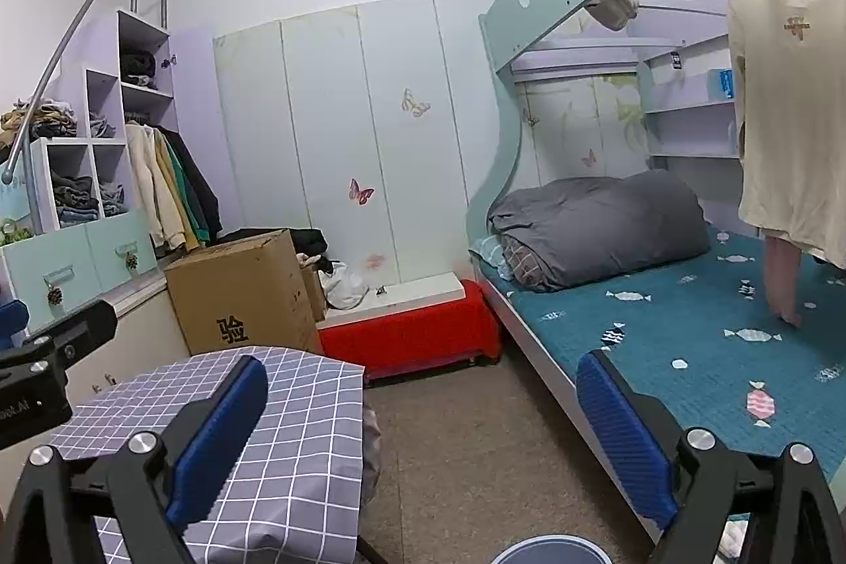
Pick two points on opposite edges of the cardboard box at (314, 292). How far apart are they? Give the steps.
Actual span ≈ 24.2 cm
Edge pixels: (308, 267), (322, 319)
Span in pixels = √((322 - 308)² + (319 - 267)²) = 54 px
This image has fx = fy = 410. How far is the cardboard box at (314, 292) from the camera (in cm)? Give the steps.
Depth = focal length · actual span / span in pixels = 410 · 24.2 / 54 = 183.7 cm
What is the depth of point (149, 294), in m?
1.20
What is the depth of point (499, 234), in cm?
190.3
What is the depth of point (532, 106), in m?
2.00
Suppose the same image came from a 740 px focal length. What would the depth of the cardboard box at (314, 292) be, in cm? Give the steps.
Depth = focal length · actual span / span in pixels = 740 · 24.2 / 54 = 331.6 cm
